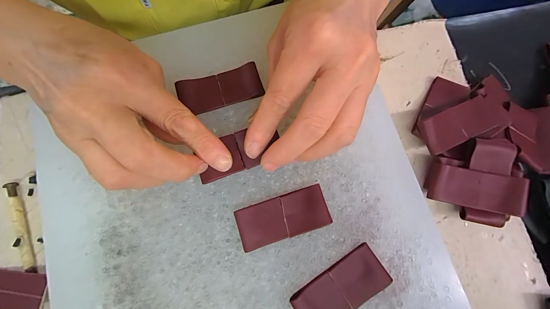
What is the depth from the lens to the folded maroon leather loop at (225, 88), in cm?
17.3
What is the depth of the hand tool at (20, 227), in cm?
17.2
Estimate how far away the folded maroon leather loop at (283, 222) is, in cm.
15.5
